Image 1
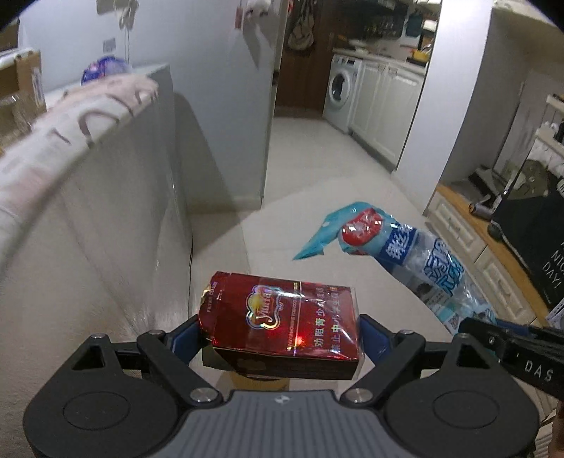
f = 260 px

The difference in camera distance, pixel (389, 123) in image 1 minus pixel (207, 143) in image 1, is 0.72 m.
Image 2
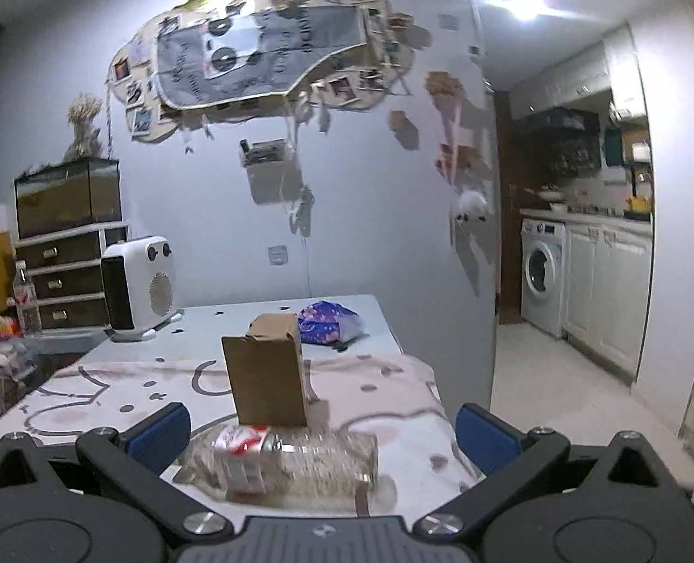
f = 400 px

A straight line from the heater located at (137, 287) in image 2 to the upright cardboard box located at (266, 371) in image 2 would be 0.56 m long.
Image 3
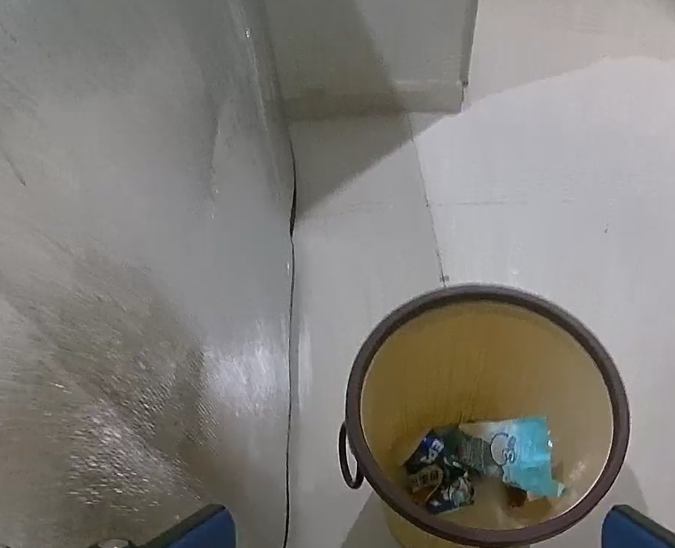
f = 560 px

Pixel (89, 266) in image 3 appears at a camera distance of 0.25 m.
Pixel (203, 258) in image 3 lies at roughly 0.45 m from the camera.
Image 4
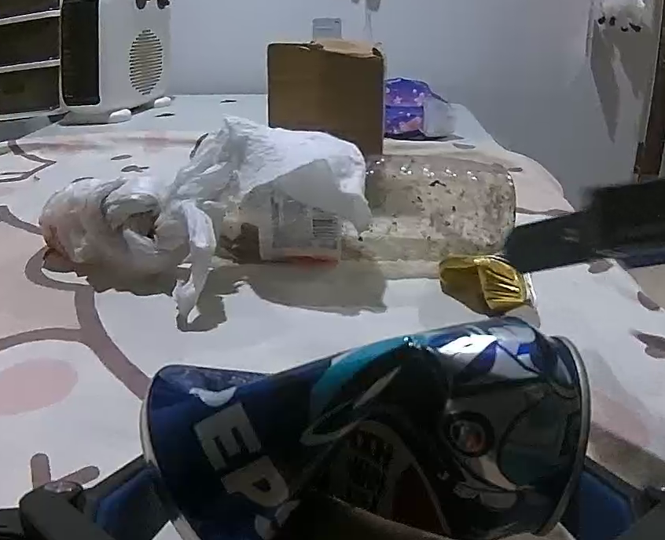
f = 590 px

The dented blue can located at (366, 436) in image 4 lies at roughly 0.12 m from the camera.
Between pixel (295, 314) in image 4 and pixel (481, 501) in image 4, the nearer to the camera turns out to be pixel (481, 501) in image 4.
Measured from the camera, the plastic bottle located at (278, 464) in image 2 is 0.35 m away.
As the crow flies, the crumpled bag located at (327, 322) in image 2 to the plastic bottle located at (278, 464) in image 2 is 0.45 m.
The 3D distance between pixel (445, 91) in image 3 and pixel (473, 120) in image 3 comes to 0.09 m.
